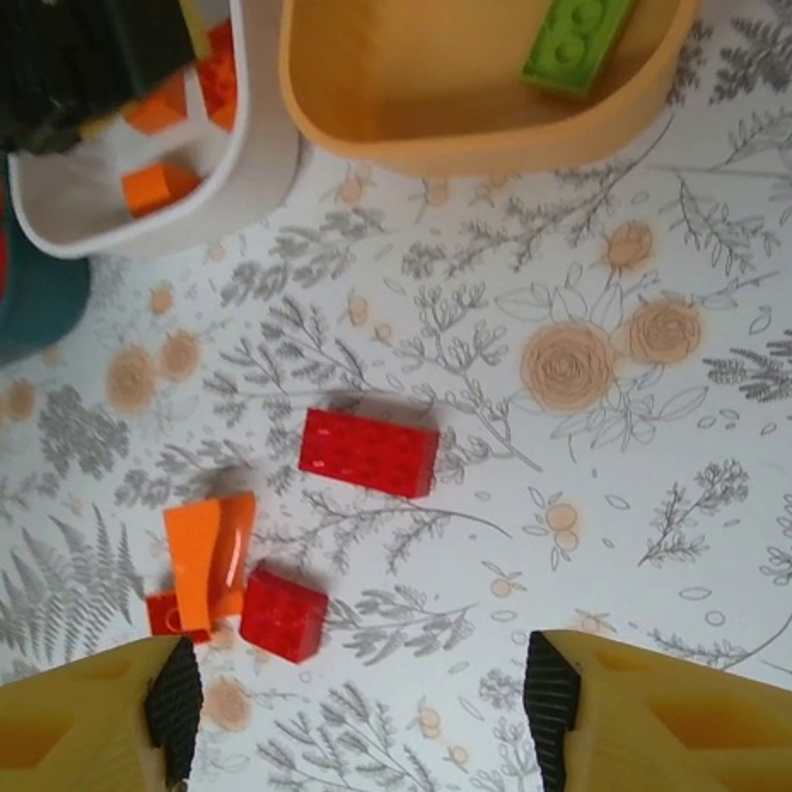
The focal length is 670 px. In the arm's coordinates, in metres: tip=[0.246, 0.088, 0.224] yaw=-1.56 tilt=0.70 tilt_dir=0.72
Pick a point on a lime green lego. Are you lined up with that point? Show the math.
Lime green lego: at (579, 33)
Going straight down, the gripper lands at: (599, 522)
Offset right in the image ≈ 0.003 m
Offset up in the image ≈ 0.206 m
Image right, in the arm's axes = (cos(yaw), sin(yaw)) = (cos(-1.56), sin(-1.56)) = (0.011, -1.000)
Image up, in the arm's axes = (-sin(yaw), cos(yaw)) = (1.000, 0.011)
Move = offset right × image right + offset up × image up = 0.003 × (0.011, -1.000) + 0.206 × (1.000, 0.011) = (0.206, -0.001) m
New position = tip + move = (0.246, 0.088) + (0.206, -0.001) = (0.452, 0.087) m
Length of the move = √(0.206² + (-0.001)²) = 0.206 m
Lined up (within 0.02 m)? 0.206 ≥ 0.02, so no
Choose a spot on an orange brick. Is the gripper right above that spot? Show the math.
Orange brick: at (157, 186)
Going straight down, the gripper lands at: (599, 522)
Offset right in the image ≈ -0.214 m
Offset up in the image ≈ 0.177 m
Image right, in the arm's axes = (cos(yaw), sin(yaw)) = (cos(-1.56), sin(-1.56)) = (0.011, -1.000)
Image up, in the arm's axes = (-sin(yaw), cos(yaw)) = (1.000, 0.011)
Move = offset right × image right + offset up × image up = -0.214 × (0.011, -1.000) + 0.177 × (1.000, 0.011) = (0.175, 0.216) m
New position = tip + move = (0.246, 0.088) + (0.175, 0.216) = (0.421, 0.304) m
Length of the move = √(0.175² + 0.216²) = 0.278 m
Lined up (within 0.02 m)? 0.278 ≥ 0.02, so no
